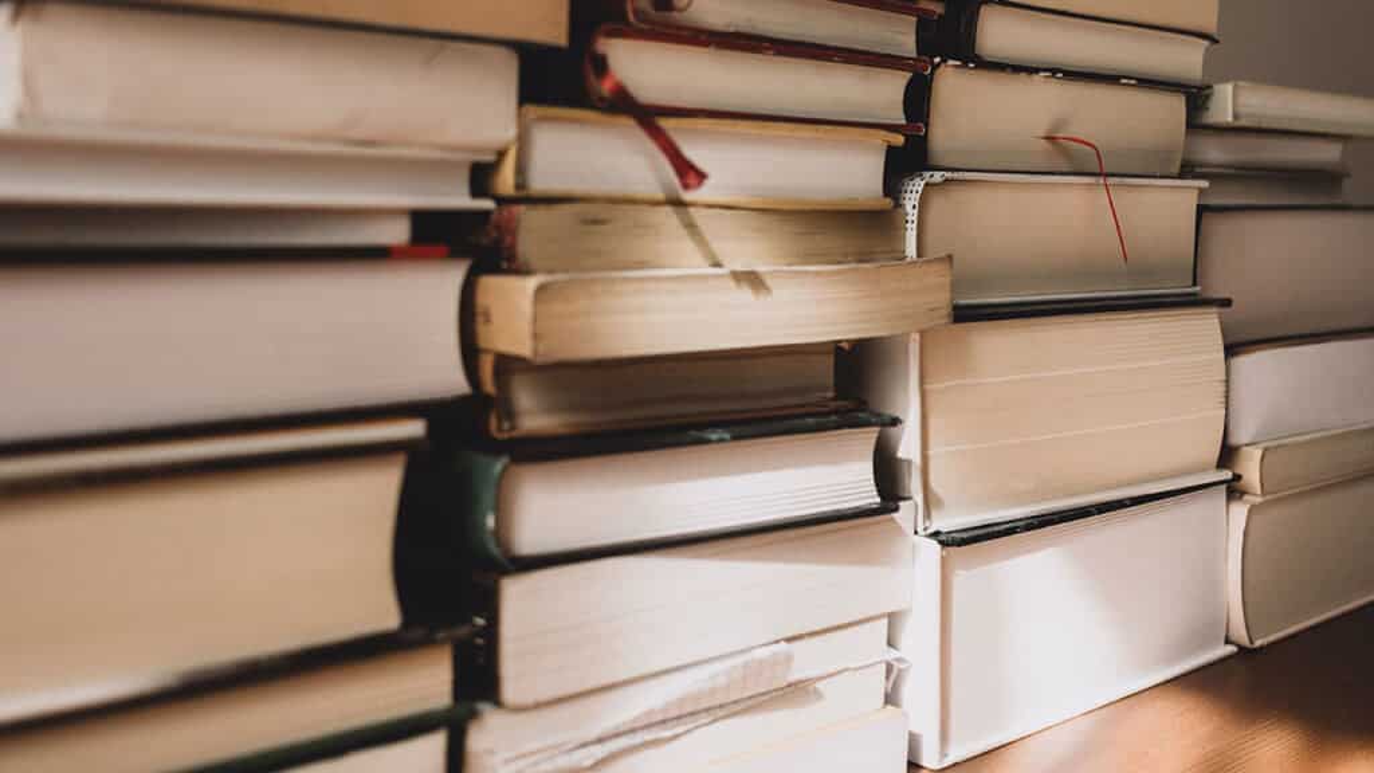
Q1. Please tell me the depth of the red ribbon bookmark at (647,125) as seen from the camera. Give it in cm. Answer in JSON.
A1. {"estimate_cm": 50.7}

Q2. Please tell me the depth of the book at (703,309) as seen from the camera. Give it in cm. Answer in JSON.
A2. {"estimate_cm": 51.3}

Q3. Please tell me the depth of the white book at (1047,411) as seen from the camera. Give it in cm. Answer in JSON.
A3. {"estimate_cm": 62.5}

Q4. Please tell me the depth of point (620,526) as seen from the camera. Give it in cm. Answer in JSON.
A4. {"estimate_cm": 51.4}

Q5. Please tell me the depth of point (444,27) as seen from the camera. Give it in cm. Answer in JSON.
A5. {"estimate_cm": 47.6}

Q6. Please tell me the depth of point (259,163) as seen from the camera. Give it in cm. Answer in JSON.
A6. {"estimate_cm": 46.1}

